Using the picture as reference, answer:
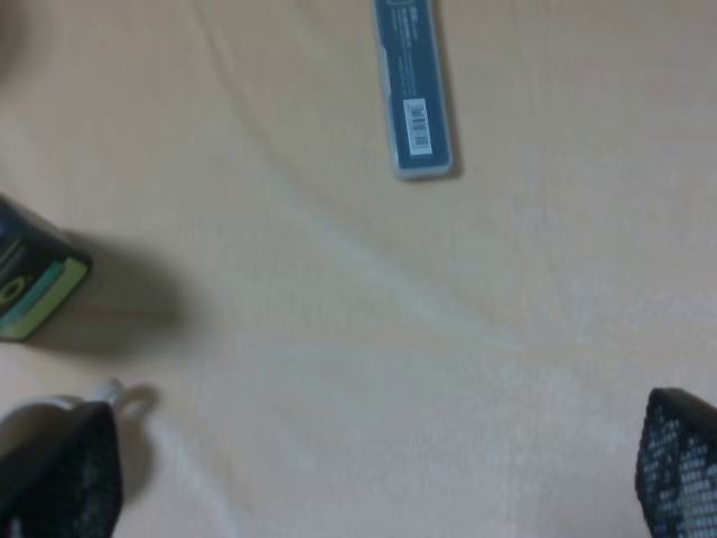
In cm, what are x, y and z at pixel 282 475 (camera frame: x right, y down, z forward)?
(-4.3, 11.3, 37.5)

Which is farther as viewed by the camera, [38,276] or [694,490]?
[38,276]

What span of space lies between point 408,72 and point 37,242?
0.734 ft

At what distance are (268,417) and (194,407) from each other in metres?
0.041

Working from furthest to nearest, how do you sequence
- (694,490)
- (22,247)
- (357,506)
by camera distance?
1. (357,506)
2. (22,247)
3. (694,490)

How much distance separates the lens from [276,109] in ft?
1.355

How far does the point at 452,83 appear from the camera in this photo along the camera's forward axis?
0.422 meters

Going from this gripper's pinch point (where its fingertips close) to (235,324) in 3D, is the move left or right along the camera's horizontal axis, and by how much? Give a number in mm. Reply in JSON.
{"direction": "left", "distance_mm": 74}

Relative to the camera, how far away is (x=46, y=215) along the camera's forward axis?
39.3cm

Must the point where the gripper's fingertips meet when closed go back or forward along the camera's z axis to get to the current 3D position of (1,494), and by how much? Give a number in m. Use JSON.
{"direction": "back", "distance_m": 0.030}

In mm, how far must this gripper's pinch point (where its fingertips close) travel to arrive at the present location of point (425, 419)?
273

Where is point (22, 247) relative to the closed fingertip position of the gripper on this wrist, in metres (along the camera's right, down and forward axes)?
(-0.151, -0.040, 0.182)

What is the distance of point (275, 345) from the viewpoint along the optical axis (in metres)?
0.387

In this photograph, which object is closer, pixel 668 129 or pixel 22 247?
pixel 22 247

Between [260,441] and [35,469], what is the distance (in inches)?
11.42

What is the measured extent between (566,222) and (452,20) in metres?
0.145

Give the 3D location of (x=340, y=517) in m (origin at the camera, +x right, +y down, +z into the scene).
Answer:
(-0.011, 0.135, 0.374)

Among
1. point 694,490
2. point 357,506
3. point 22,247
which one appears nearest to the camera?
point 694,490

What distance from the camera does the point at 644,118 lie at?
426 millimetres

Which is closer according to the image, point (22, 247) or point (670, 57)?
point (22, 247)

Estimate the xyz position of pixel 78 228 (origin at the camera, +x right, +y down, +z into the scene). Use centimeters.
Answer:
(-16.1, -2.4, 39.3)

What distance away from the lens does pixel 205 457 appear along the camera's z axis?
1.230 feet

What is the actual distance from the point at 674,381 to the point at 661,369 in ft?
0.033

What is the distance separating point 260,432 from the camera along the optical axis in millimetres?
379

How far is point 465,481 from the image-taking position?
0.381 meters

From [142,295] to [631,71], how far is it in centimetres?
32.6

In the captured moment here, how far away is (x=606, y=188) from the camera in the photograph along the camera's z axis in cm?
41.6
